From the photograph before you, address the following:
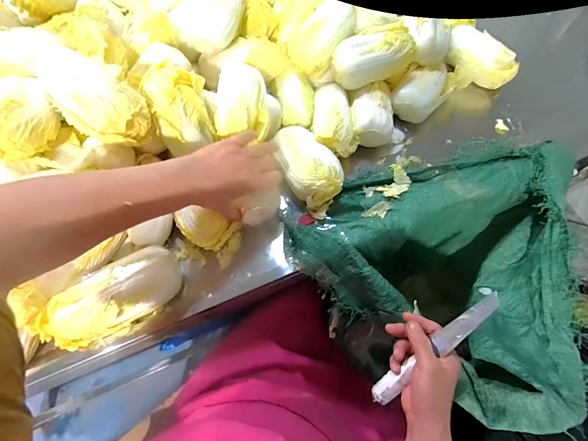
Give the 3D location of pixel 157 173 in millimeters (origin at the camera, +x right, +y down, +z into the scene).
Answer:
(-140, -48, 309)

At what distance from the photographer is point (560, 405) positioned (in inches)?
15.35

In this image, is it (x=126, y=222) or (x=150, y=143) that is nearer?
(x=126, y=222)

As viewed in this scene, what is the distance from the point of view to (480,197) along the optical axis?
1.556 feet

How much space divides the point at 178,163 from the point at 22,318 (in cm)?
23.7

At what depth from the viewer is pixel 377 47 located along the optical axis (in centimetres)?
46.6

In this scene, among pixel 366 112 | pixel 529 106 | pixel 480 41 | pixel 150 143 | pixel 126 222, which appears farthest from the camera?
pixel 529 106

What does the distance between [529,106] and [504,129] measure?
0.611 metres

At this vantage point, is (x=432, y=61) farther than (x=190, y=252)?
Yes

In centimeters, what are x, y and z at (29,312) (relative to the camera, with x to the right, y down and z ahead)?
(-29.3, 10.2, 33.2)

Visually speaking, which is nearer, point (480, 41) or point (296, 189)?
point (296, 189)

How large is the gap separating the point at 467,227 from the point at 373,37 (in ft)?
1.123

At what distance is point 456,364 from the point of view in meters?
0.369

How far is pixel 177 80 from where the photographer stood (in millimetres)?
374

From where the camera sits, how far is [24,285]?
337 millimetres

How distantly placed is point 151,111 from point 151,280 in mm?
211

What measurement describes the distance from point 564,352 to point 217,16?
69.9 centimetres

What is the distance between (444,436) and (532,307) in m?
0.285

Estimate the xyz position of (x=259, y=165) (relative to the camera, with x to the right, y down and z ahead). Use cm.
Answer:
(-4.5, -7.1, 39.4)

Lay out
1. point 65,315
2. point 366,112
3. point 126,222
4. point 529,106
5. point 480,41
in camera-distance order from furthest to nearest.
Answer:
point 529,106
point 480,41
point 366,112
point 65,315
point 126,222

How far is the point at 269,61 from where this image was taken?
19.16 inches

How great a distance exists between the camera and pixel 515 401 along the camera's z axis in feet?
1.306

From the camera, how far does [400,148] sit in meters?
0.537
